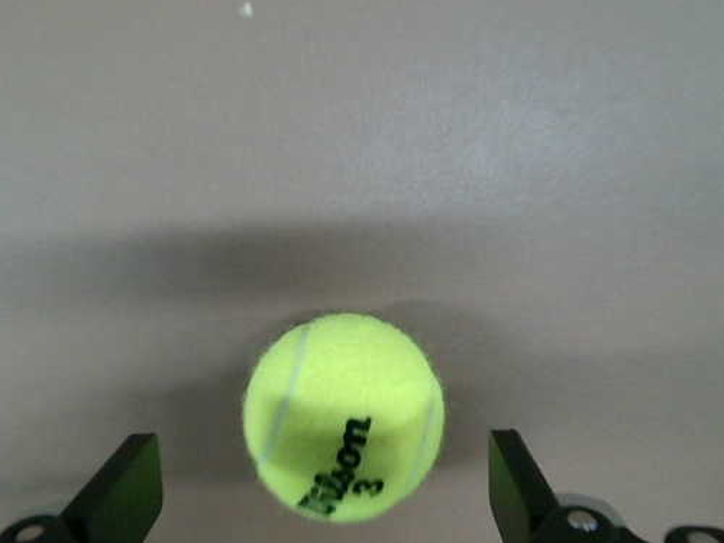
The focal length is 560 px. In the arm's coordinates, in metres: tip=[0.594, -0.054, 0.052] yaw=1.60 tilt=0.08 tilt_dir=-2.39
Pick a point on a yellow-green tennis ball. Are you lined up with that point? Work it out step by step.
Yellow-green tennis ball: pixel (345, 394)
Going straight down, the gripper lands at: (330, 427)
Error right in the image ≈ 0.005 m
Error up in the image ≈ 0.009 m
Image right, in the arm's axes = (cos(yaw), sin(yaw)) = (cos(1.60), sin(1.60)) = (-0.029, 1.000)
Image up, in the arm's axes = (-sin(yaw), cos(yaw)) = (-1.000, -0.029)
Move = error right · image right + error up · image up = 0.005 · (-0.029, 1.000) + 0.009 · (-1.000, -0.029) = (-0.009, 0.005) m
New position = tip + move = (0.594, -0.054) + (-0.009, 0.005) = (0.585, -0.049) m
Length of the move = √((-0.009)² + 0.005²) = 0.010 m
Lined up (within 0.02 m)? 0.010 < 0.02, so yes
